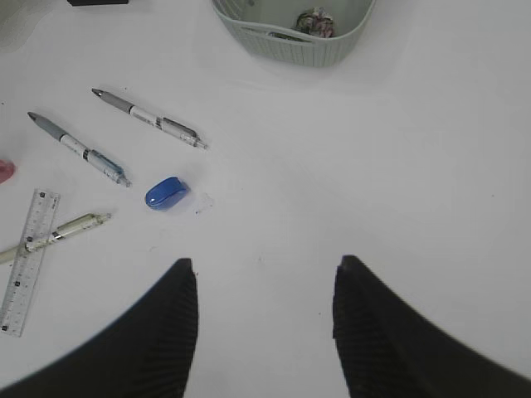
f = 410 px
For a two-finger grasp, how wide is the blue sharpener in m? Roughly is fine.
The span of the blue sharpener from edge to edge is 0.04 metres.
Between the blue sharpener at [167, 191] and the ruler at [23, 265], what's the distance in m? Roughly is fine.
The actual distance between the blue sharpener and the ruler is close to 0.19 metres.
